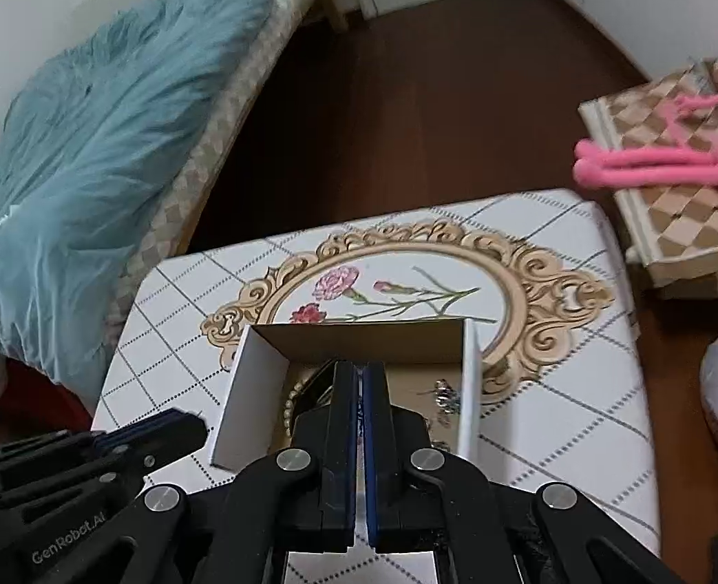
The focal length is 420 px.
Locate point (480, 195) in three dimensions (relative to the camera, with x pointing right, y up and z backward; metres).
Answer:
(0.309, 0.242, -1.035)

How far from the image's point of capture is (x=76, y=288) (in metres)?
0.46

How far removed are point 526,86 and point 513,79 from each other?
0.07 meters

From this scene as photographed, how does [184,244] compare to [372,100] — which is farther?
[372,100]

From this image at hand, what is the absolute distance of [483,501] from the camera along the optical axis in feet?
0.22

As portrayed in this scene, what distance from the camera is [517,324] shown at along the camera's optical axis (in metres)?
0.33

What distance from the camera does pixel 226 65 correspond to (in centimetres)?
83.8

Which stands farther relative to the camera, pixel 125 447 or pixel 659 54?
pixel 659 54

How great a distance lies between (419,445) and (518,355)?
0.839 ft

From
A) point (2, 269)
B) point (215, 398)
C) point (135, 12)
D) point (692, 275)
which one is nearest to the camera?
point (215, 398)

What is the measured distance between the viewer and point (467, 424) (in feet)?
0.77

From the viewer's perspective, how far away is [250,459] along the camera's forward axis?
1.048 feet

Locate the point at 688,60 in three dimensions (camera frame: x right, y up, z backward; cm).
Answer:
(78.8, 53.3, -66.6)

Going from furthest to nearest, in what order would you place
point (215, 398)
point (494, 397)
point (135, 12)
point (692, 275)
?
point (135, 12), point (692, 275), point (215, 398), point (494, 397)

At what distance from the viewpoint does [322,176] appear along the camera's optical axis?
4.241ft

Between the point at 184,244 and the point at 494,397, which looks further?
the point at 184,244

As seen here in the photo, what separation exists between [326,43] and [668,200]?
6.334 ft

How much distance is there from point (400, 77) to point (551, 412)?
59.63 inches

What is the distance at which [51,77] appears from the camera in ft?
4.70

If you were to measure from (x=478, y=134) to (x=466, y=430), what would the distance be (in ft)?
3.65

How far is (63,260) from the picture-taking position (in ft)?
1.50

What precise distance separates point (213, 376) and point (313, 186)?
3.159 ft

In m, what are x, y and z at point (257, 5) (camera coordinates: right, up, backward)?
(-0.300, 0.830, -1.010)
